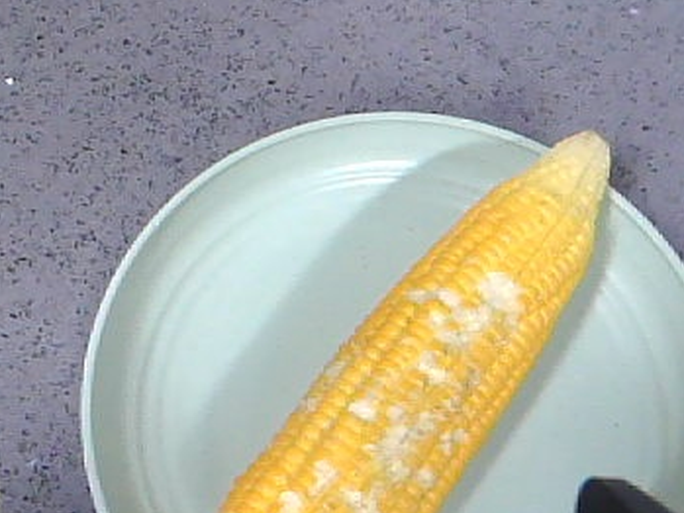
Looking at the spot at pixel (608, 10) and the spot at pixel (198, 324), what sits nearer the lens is the spot at pixel (198, 324).
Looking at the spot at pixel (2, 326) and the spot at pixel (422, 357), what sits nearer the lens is the spot at pixel (422, 357).
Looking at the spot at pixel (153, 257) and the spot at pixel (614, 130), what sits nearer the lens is the spot at pixel (153, 257).
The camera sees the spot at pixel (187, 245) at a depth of 31.3 cm.
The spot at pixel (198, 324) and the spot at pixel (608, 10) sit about 20.5 cm from each other.
